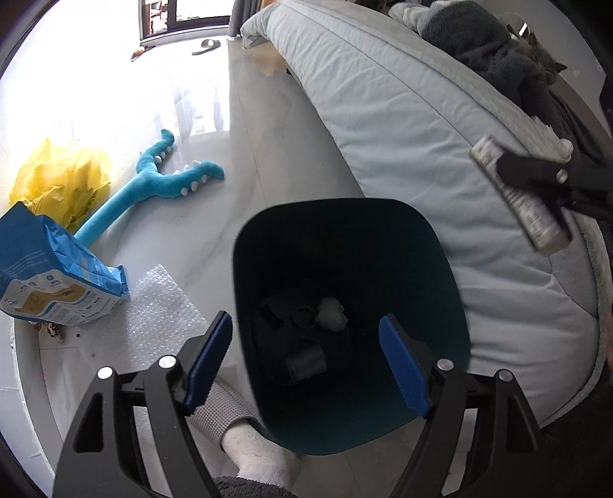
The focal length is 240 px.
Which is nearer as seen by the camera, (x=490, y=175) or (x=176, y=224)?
(x=490, y=175)

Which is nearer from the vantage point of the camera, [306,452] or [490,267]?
[306,452]

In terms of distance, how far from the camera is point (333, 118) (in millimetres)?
403

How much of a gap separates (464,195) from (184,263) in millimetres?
492

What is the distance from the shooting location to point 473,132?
185mm

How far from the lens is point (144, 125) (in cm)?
58.8

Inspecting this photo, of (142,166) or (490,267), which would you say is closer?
(490,267)

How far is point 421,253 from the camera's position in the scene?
25.5cm

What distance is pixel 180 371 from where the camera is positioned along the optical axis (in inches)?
2.67

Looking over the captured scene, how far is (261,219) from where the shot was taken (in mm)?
200

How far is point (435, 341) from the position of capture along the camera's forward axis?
24.0 centimetres

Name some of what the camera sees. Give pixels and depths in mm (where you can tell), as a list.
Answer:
- bed (402, 115): 258 mm
- pale glossy floor (249, 172): 578 mm
- slipper (207, 44)

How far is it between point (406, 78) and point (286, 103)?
645 millimetres

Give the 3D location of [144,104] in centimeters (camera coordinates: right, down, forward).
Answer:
(-64.7, -60.5, 63.9)

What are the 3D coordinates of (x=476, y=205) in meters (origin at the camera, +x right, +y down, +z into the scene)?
(0.181, -0.051, 0.197)

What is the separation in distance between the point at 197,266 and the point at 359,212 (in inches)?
13.99

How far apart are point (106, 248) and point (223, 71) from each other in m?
0.947

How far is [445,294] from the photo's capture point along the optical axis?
0.757 feet
